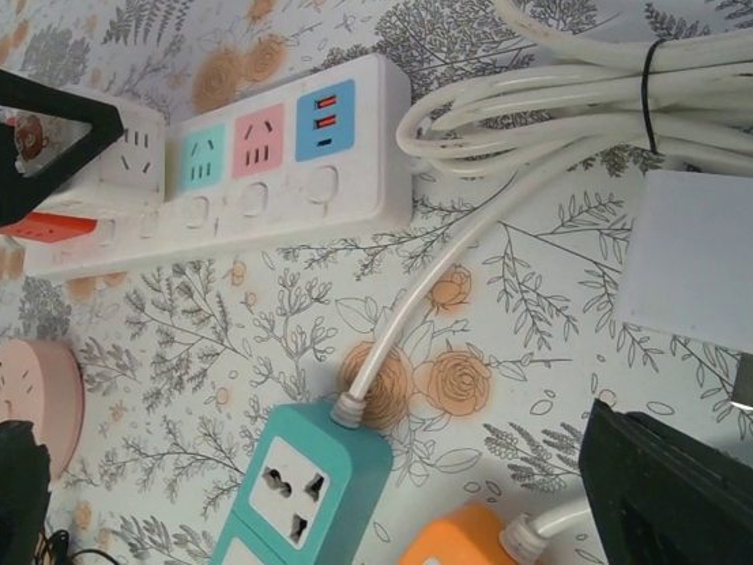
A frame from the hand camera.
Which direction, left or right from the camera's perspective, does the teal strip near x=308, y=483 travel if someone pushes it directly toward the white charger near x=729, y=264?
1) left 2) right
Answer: 2
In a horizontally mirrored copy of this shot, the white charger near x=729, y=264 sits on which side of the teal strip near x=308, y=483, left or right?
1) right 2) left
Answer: 2
